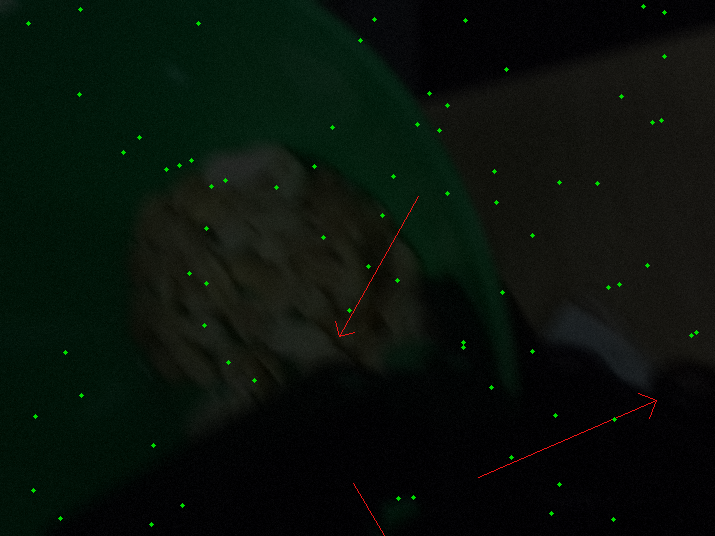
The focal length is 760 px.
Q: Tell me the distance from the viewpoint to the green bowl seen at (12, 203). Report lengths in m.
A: 0.203 m
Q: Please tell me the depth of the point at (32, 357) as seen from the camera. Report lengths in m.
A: 0.222 m
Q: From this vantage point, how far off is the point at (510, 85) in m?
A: 0.212 m
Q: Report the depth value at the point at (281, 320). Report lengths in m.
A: 0.211 m
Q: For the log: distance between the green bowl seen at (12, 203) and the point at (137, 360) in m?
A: 0.065 m
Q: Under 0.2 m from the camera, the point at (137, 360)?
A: no
